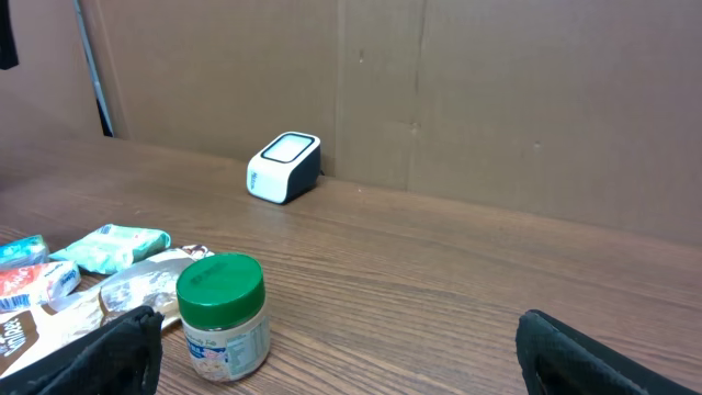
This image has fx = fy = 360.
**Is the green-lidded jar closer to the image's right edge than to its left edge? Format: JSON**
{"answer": "no"}

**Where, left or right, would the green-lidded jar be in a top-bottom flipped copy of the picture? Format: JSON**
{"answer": "left"}

